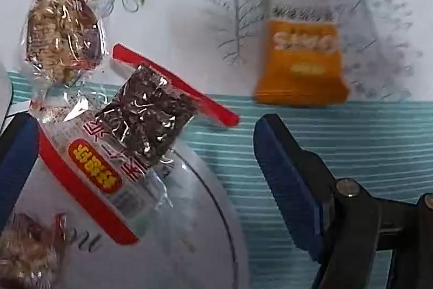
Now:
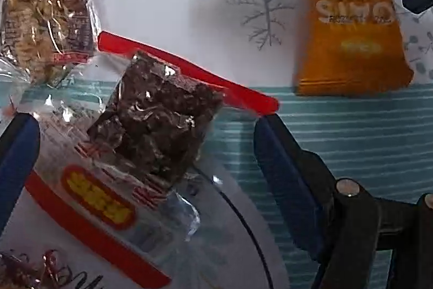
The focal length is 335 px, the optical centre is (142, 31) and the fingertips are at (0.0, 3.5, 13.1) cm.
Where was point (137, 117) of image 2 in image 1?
[133, 111]
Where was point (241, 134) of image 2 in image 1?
[209, 129]
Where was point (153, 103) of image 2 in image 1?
[147, 102]
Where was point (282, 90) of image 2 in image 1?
[244, 98]
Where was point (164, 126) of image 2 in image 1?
[153, 121]
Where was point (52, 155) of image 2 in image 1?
[65, 129]
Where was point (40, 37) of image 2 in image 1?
[62, 46]
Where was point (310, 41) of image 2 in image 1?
[268, 63]
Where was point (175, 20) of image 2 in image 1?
[165, 41]
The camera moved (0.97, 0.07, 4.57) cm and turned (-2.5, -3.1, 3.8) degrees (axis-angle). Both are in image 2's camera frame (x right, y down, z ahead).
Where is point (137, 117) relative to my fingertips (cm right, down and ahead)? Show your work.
In image 1: (133, 111)
Lens distortion: small
With the camera's turn undone = (133, 111) rotated by (2.5, 3.1, -3.8) degrees = (156, 96)
Parallax in y = 96 - 117 = -21 px
Pixels from centre = 96 - 31 = 65 px
Depth = (focal length · move down - pixels from centre · move ahead) / parallax = (335 · 0.07 - 65 · 4.57) / (-21) = (23.45 - 297.05) / (-21) = -273.6 / (-21) = 13.0 cm
Right of the camera = (x - centre x) · depth / focal length = (137 - 142) · 13.0 / 335 = -0.2 cm
Down from the camera = (y - centre y) · depth / focal length = (117 - 31) · 13.0 / 335 = 3.3 cm
From the fingertips = (right, down, depth) - fingertips = (-0.2, 3.3, 13.0) - (0.0, 3.5, 13.1) = (-0.2, -0.2, -0.1) cm
Between the fingers? yes
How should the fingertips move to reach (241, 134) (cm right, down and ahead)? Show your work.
In image 1: (209, 129)
Lens distortion: noticeable, but triangulation still works here
With the camera's turn undone = (209, 129) rotated by (2.5, 3.1, -3.8) degrees = (233, 109)
Parallax in y = 109 - 134 = -25 px
Pixels from centre = 109 - 31 = 78 px
Depth = (focal length · move down - pixels from centre · move ahead) / parallax = (335 · 0.07 - 78 · 4.57) / (-25) = (23.45 - 356.46) / (-25) = -333.01 / (-25) = 13.3 cm
Right of the camera ≈ 4.2 cm
Down from the camera ≈ 4.4 cm
From the fingertips = (right, down, depth) - fingertips = (4.2, 4.4, 13.3) - (0.0, 3.5, 13.1) = (4.2, 0.9, 0.2) cm
Between the fingers? maybe
